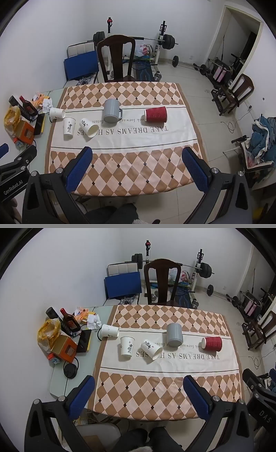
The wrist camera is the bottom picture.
<question>Measure the straight-line distance from the dark bottle seen at (70, 322) to the phone seen at (84, 340). I need it in cm.</question>
<answer>roughly 16.8 cm</answer>
<question>Measure how far the white paper cup seen at (127, 346) and the checkered tablecloth seen at (138, 393) are from each other. I need it in cm.</question>
<answer>roughly 22.6 cm</answer>
<question>Give an estimate of the distance between the orange box seen at (64, 348) and the wooden chair seen at (162, 281). I need it in cm.</question>
<answer>roughly 113.0 cm</answer>
<question>Compute the depth of the surface at (221, 361) in camera coordinates. I need it in cm.</question>
<answer>roughly 48.7 cm</answer>
<question>If you measured straight from the red ribbed cup seen at (212, 343) to the grey mug seen at (174, 334) with a ruler, what would you get in cm?</question>
<answer>roughly 22.9 cm</answer>
<question>depth check: the surface at (181, 316) vs the orange box seen at (64, 348), which is farther</question>
<answer>the surface at (181, 316)</answer>
